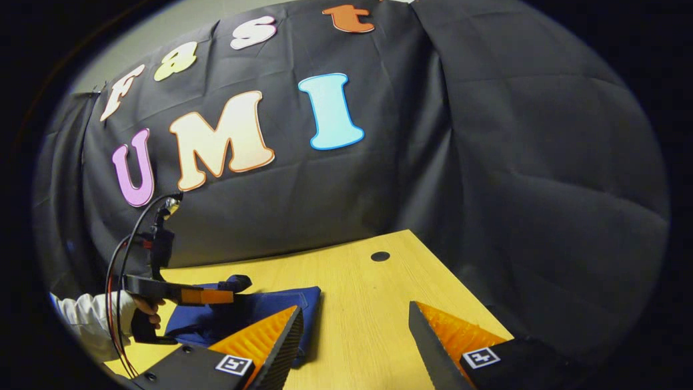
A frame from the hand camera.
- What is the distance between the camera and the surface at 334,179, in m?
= 0.676
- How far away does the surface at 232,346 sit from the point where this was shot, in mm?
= 72
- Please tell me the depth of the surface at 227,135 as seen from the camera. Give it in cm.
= 60.4
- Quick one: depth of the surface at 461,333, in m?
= 0.080
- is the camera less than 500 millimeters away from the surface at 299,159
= no
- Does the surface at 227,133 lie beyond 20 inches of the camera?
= yes
